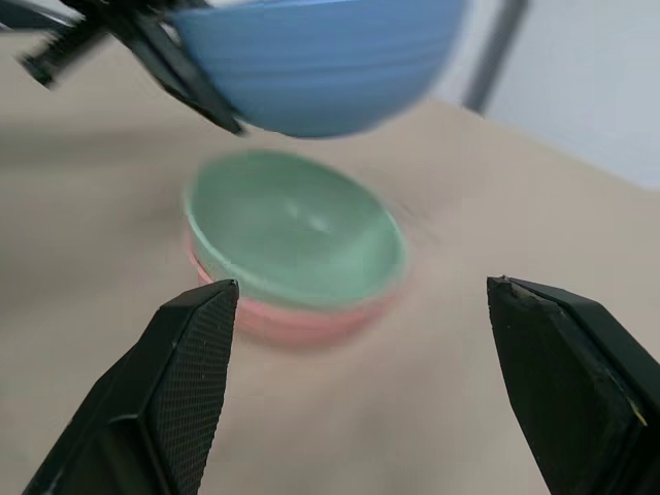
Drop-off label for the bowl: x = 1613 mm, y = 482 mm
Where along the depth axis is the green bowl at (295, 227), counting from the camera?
Approx. 305 mm.
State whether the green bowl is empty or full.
The green bowl is empty.
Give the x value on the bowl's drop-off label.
1613 mm
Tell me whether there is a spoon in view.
No, there is no spoon in view.
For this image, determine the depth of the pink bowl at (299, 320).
Approx. 238 mm.
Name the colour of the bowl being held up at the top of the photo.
The bowl at the top is blue.
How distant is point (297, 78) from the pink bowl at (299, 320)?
Approx. 131 mm.
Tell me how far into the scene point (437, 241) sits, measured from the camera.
Approx. 369 mm.
